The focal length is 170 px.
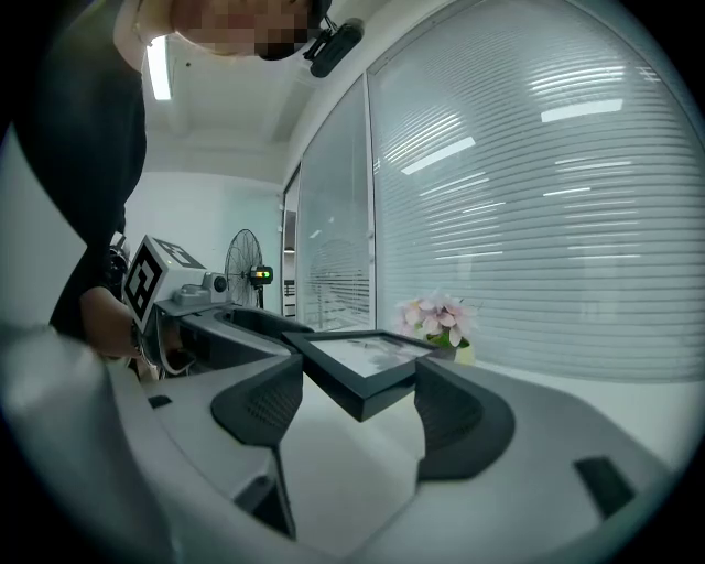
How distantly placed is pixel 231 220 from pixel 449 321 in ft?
7.97

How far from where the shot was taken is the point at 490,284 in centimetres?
36.9

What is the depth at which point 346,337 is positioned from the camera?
5.51 inches

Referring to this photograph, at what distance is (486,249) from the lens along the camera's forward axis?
1.239 ft

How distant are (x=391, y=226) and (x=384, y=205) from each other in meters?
0.10

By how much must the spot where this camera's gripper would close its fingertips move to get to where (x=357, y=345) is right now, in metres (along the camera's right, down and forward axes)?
(0.009, 0.002, 0.023)

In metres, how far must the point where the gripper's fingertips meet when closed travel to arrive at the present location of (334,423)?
0.21

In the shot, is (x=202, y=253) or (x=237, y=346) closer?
(x=237, y=346)

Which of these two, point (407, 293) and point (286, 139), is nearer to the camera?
point (407, 293)

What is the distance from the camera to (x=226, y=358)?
0.285 ft

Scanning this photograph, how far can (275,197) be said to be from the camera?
2003 mm

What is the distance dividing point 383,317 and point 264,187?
2309 mm

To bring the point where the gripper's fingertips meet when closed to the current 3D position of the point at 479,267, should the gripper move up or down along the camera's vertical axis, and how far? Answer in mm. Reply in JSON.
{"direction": "up", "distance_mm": 83}

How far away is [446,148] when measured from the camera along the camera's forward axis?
1.410ft

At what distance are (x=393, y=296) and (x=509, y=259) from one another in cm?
40.4

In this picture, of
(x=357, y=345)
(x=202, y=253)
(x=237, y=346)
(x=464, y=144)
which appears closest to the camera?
(x=237, y=346)

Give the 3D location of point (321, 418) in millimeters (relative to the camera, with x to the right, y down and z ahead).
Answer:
(-58, 234, 226)

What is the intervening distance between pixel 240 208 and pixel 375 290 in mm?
2126

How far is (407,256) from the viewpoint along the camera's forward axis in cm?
57.9

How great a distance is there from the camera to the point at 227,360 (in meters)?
0.09

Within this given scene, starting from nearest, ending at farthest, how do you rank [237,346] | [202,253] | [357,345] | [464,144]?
[237,346]
[357,345]
[464,144]
[202,253]

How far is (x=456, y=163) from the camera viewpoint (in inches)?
16.33

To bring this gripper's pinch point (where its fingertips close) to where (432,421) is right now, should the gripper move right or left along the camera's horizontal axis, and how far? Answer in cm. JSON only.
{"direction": "right", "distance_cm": 4.6}

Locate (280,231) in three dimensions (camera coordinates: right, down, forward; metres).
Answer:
(-0.999, -0.617, 2.053)

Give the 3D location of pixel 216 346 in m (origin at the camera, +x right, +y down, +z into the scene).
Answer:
(-0.093, 0.045, 0.087)

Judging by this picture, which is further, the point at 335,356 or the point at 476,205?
the point at 476,205

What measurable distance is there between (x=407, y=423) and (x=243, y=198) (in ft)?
8.38
